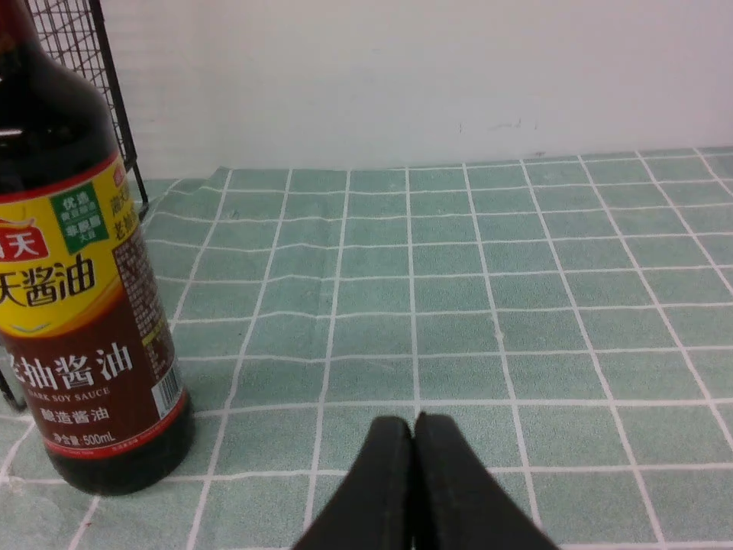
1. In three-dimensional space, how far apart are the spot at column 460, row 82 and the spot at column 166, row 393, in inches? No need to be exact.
14 inches
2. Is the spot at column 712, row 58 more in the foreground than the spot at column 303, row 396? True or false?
False
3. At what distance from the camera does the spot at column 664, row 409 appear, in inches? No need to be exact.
13 inches
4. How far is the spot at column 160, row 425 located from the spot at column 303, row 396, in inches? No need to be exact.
3 inches
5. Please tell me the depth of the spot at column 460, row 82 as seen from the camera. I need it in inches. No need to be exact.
21 inches
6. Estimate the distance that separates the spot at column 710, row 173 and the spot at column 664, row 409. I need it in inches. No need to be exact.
11 inches
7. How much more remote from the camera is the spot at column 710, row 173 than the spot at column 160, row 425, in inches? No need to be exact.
9 inches
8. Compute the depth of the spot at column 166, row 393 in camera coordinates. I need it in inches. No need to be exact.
12 inches
